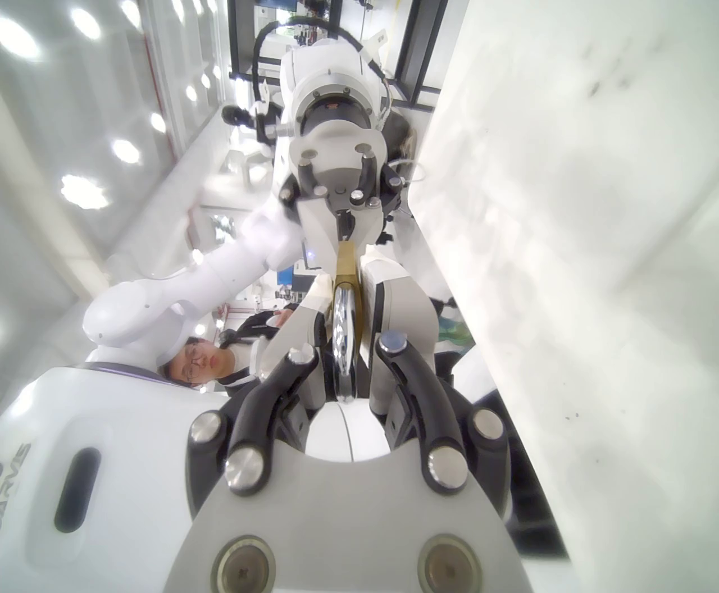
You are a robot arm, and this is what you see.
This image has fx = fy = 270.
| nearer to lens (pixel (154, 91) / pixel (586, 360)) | Pixel (586, 360). |
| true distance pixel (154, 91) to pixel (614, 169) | 5727 mm. |
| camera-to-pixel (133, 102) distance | 3603 mm. |
